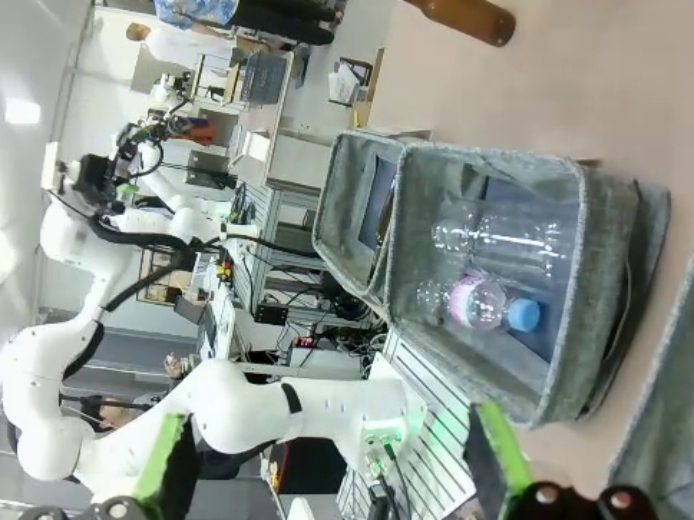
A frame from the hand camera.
Can you tell if the spot at pixel (564, 387) is closer to the camera than the spot at pixel (641, 483)? True or false? False.
What distance separates the spot at pixel (187, 23) from the spot at pixel (594, 164) in mm? Reply in plain English. About 4130 mm apart.
Which is nearest the camera out of the spot at pixel (283, 300) and the spot at pixel (187, 23)? Reply in plain English. The spot at pixel (283, 300) is the nearer one.
How far from the camera would you say the spot at pixel (688, 464) is in mm? Reply in plain English. The depth is 301 mm.
From the viewpoint of this shot, is the spot at pixel (171, 7) under 7700 mm away? True or false? True.
Work out how far the spot at pixel (594, 164) is from the camera's viewpoint. Give it in mm. Reply in plain English. Maybe 456 mm.
Length of the straight line joining the spot at pixel (283, 300) and the spot at pixel (171, 7) in mm? Reply in plain English. That's roughly 2730 mm.
dist the spot at pixel (641, 483) to the spot at pixel (564, 387) in mm? Reply in plain English. It comes to 98 mm.
